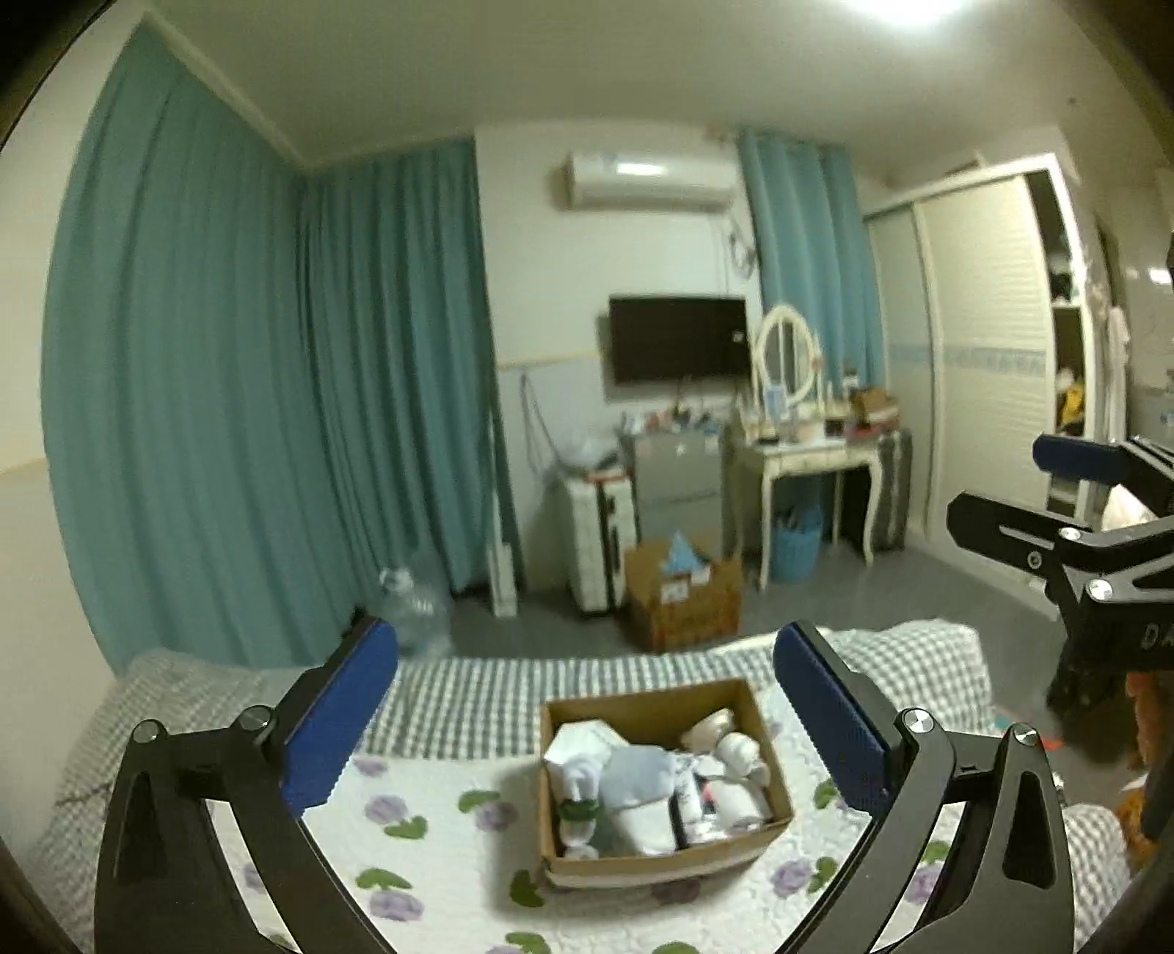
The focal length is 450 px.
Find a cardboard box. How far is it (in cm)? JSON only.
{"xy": [670, 610], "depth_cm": 165.3}
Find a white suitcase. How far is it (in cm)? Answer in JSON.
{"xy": [596, 511], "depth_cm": 186.0}
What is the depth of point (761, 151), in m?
1.92
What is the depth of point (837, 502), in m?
2.35
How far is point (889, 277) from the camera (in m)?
2.04
